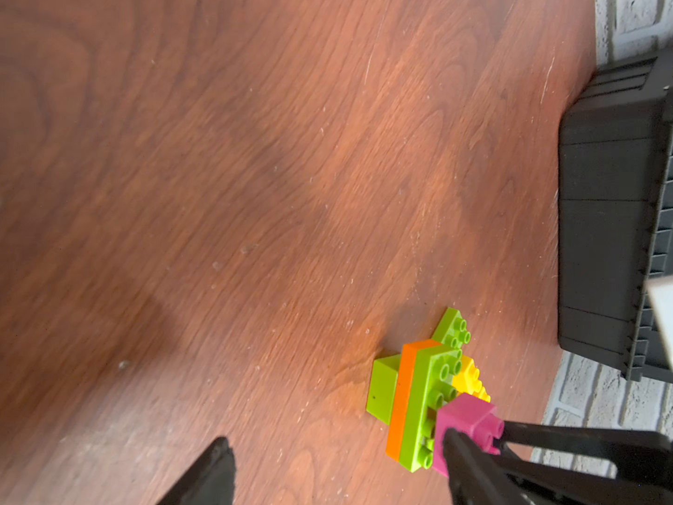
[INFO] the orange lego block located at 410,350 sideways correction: Right: 1.6in
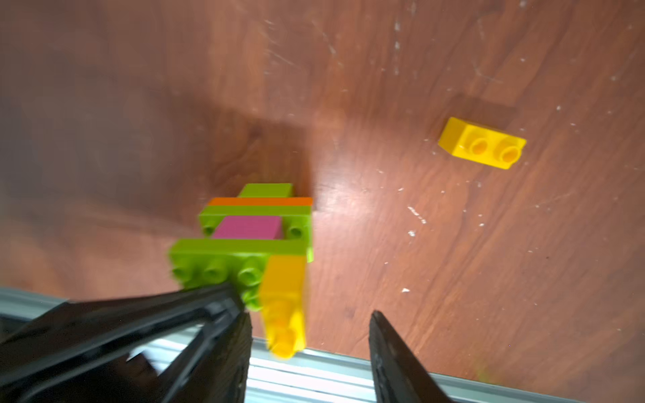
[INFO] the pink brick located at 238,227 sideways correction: Left: 1.4in
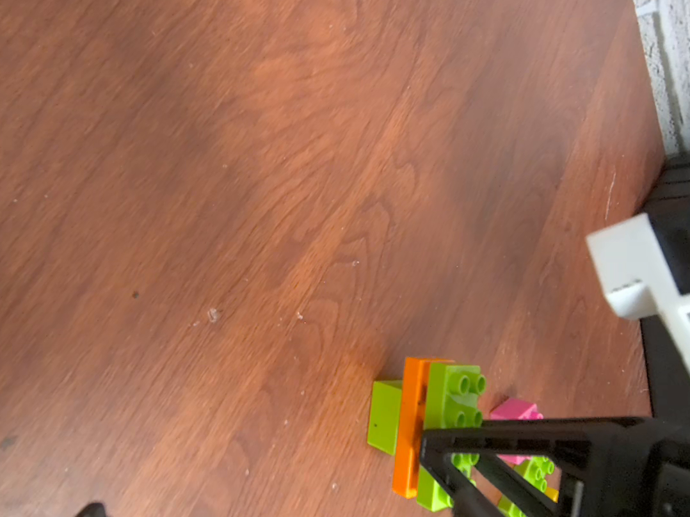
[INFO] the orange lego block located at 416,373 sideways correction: Right: 2.5in
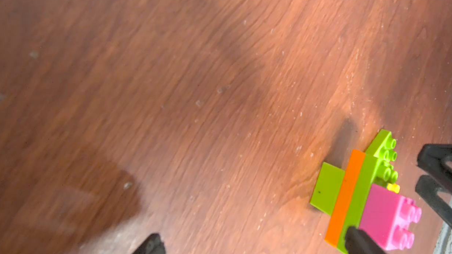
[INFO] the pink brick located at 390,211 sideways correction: Right: 3.2in
